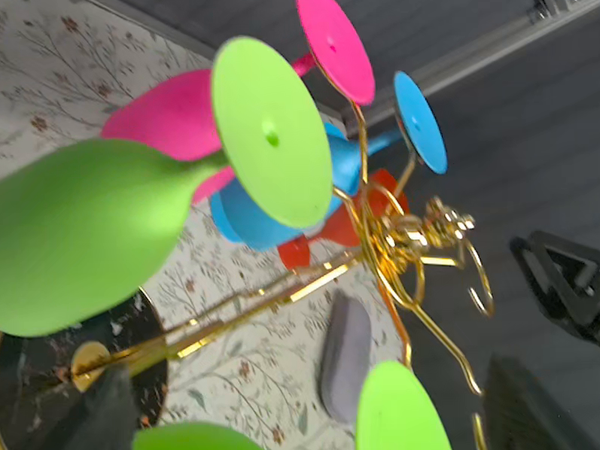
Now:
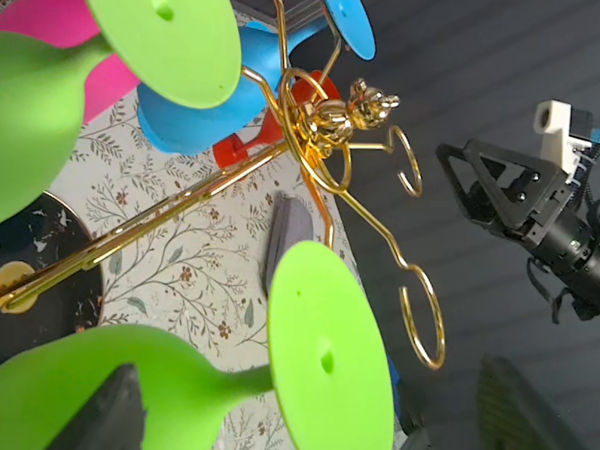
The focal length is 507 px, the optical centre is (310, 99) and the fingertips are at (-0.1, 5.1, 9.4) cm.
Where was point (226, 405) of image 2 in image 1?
out of view
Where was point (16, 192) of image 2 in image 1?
[124, 284]
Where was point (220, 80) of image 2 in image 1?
[316, 200]
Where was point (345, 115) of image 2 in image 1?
[421, 232]
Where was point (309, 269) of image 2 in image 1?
[389, 389]
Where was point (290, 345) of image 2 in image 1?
out of view
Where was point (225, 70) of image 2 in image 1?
[319, 191]
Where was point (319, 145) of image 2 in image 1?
[395, 259]
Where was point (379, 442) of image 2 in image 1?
out of view
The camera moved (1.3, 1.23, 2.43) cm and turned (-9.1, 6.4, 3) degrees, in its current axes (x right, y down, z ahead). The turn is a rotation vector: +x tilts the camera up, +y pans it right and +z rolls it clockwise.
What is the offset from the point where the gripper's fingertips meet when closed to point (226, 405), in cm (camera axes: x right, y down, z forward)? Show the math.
Match in image 1: out of view, so can't triangulate
Depth by eye ≈ 19.6 cm
Right of the camera ≈ -3.3 cm
Down from the camera ≈ 11.1 cm
Offset = (right, down, depth) - fingertips = (-3.3, 11.1, 19.6) - (-0.1, 5.1, 9.4) = (-3.2, 6.0, 10.2) cm
Would closing now pinch that exact spot? no
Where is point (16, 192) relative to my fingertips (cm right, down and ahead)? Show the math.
Match in image 1: (124, 284)
Lens distortion: small
Without the rotation = (124, 284) rotated by (9.1, -6.4, -3) degrees = (75, 214)
Parallax in x = 75 - 16 = 59 px
Pixels from centre = 75 - 310 = -235 px
Depth = (focal length · move right - pixels from centre · move ahead) / parallax = (507 · 1.3 - (-235) · 2.43) / 59 = (659.1 - (-571.05)) / 59 = 1230.15 / 59 = 20.9 cm
Right of the camera ≈ -12.2 cm
Down from the camera ≈ 3.6 cm
Offset = (right, down, depth) - fingertips = (-12.2, 3.6, 20.9) - (-0.1, 5.1, 9.4) = (-12.1, -1.5, 11.5) cm
Would closing now pinch that exact spot? no
